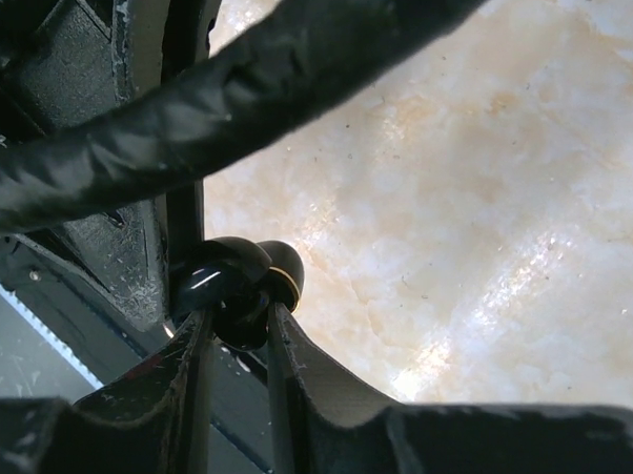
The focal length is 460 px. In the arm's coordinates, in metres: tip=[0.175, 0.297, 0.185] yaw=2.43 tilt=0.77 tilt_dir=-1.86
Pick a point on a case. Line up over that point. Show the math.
Case: at (284, 271)
Spot straight below the gripper: (241, 310)
Offset right in the picture: about 0.012 m
Offset up in the picture: about 0.013 m
Picture right, in the arm's axes = (cos(yaw), sin(yaw)) = (cos(2.43), sin(2.43)) = (-0.757, 0.653)
Picture up, in the arm's axes = (-sin(yaw), cos(yaw)) = (-0.653, -0.757)
Move = offset right * picture right + offset up * picture up = 0.012 * (-0.757, 0.653) + 0.013 * (-0.653, -0.757) = (-0.018, -0.002) m
Goal = tip + move = (0.175, 0.297) + (-0.018, -0.002) = (0.157, 0.295) m
Distance to move = sqrt((-0.018)^2 + (-0.002)^2) = 0.018 m
Lined up to begin with (within 0.02 m)? 0.018 < 0.02, so yes
